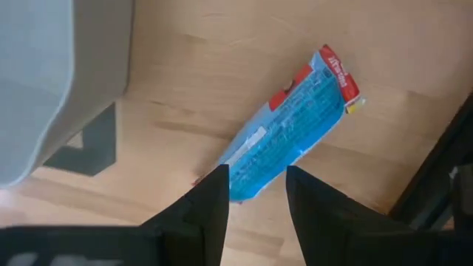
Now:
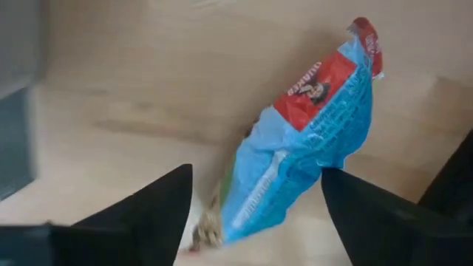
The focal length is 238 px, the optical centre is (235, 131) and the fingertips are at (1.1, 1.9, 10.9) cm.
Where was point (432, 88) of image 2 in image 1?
[405, 100]
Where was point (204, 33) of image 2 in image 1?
[230, 63]
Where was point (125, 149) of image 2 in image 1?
[174, 142]
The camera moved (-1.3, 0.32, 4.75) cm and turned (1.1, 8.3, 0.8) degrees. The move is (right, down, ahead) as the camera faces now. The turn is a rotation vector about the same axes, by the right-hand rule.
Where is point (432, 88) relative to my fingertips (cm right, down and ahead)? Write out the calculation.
In image 1: (405, 100)
Lens distortion: small
With the camera's turn undone = (405, 100) rotated by (-1.1, -8.3, -0.8) degrees = (357, 105)
Parallax in x = 357 - 432 = -75 px
Pixels from centre = 357 - 235 = 122 px
Depth = (focal length × move right - pixels from centre × move ahead) / parallax = (238 × (-1.3) - 122 × 4.75) / (-75) = (-309.4 - 579.5) / (-75) = -888.9 / (-75) = 11.9 cm
Right of the camera ≈ 10.1 cm
Down from the camera ≈ -2.2 cm
Offset = (right, down, depth) - fingertips = (10.1, -2.2, 11.9) - (1.1, 1.9, 10.9) = (9.0, -4.1, 1.0) cm
Would the fingertips close on that exact spot? no
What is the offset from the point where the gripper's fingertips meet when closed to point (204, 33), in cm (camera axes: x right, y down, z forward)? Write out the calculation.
In image 1: (230, 63)
Lens distortion: small
With the camera's turn undone = (230, 63) rotated by (-1.1, -8.3, -0.8) degrees = (194, 67)
Parallax in y = 67 - 33 = 34 px
Pixels from centre = 67 - 131 = -64 px
Depth = (focal length × move down - pixels from centre × move ahead) / parallax = (238 × 0.32 - (-64) × 4.75) / 34 = (76.16 - (-304)) / 34 = 380.16 / 34 = 11.2 cm
Right of the camera = (x - centre x) × depth / focal length = (204 - 235) × 11.2 / 238 = -1.5 cm
Down from the camera = (y - centre y) × depth / focal length = (33 - 131) × 11.2 / 238 = -4.6 cm
Offset = (right, down, depth) - fingertips = (-1.5, -4.6, 11.2) - (1.1, 1.9, 10.9) = (-2.6, -6.5, 0.3) cm
Would the fingertips close on that exact spot? no
